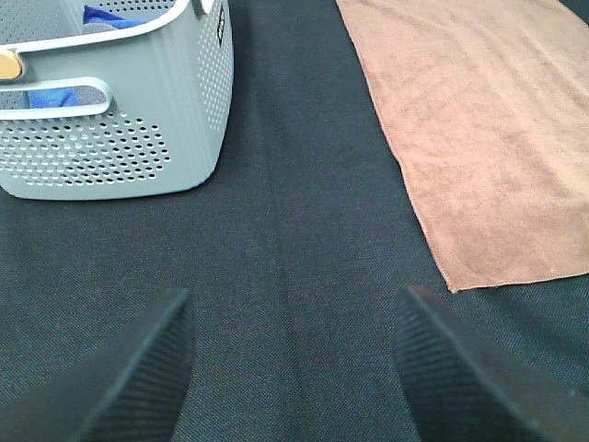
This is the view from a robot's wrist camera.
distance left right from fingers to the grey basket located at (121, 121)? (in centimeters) For the grey basket located at (121, 121): 13.7cm to the left.
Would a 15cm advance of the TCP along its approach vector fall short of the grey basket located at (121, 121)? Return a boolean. True
